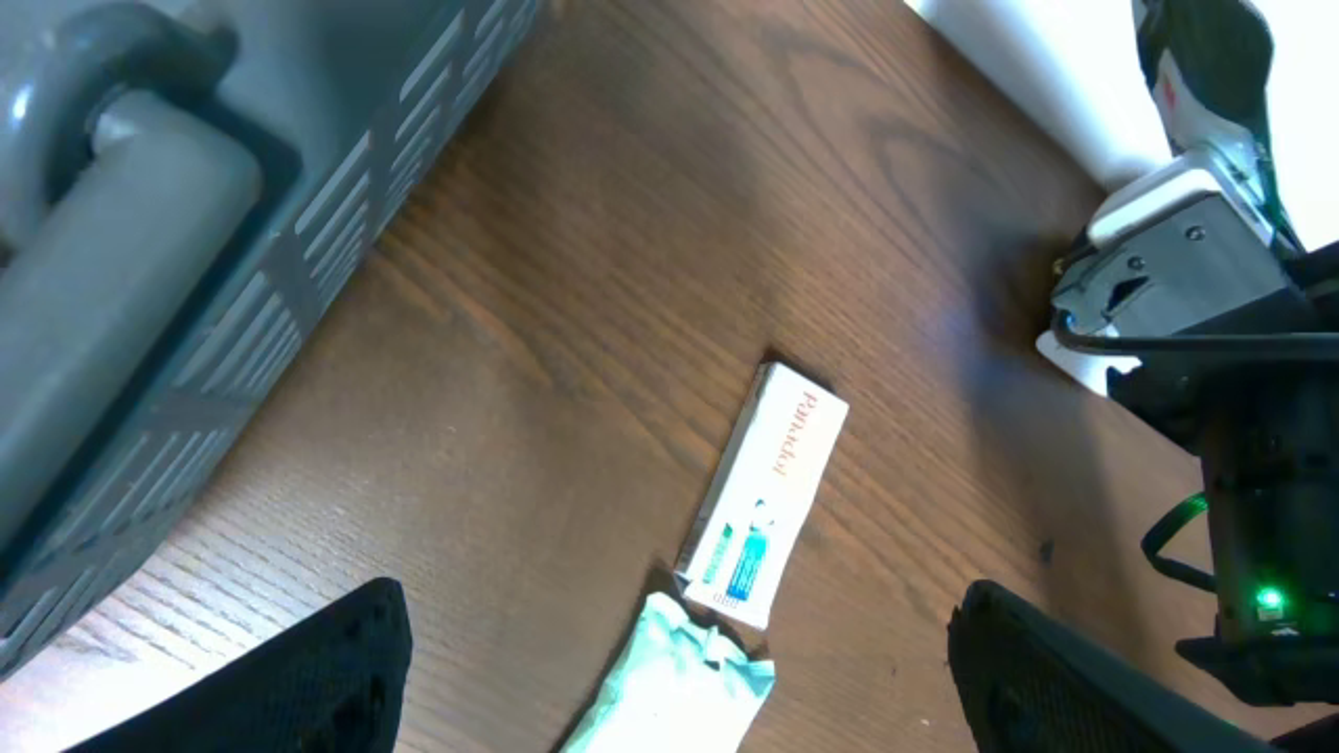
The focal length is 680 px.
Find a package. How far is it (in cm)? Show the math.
Position in the image: (787, 427)
Edge pixels: (715, 610), (803, 377)
Size in pixels = √((803 − 715)² + (610 − 377)²) = 249 px
Physical size ≈ 12.8 cm
Depth = focal length × physical size / size in pixels = 680 × 12.8 / 249 = 35.0 cm
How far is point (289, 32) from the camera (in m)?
0.152
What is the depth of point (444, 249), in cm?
32.8
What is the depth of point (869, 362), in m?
0.412
